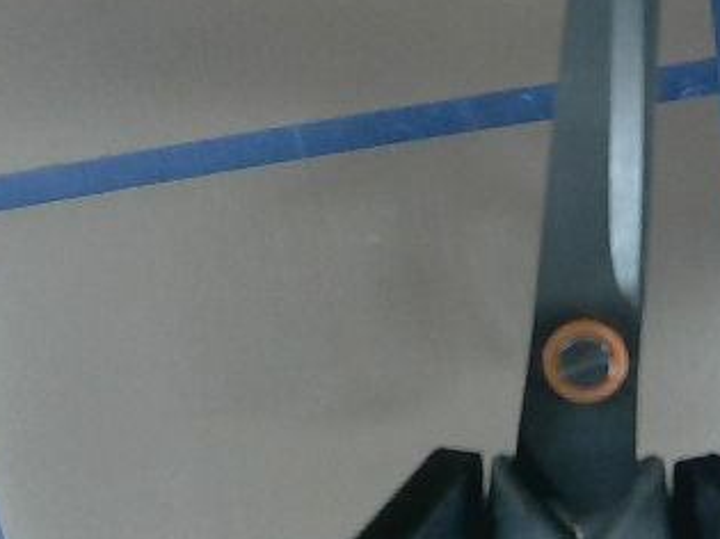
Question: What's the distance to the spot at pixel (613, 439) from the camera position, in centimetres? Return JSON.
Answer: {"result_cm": 13.3}

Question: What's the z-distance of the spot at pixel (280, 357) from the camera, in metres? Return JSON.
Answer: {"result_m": 0.304}

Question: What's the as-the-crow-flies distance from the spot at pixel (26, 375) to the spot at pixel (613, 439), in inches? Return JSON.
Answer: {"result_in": 8.6}

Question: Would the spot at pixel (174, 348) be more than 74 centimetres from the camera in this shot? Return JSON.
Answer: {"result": false}

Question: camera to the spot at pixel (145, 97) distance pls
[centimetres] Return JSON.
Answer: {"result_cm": 29.0}

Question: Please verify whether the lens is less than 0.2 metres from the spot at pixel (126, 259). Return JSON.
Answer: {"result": false}

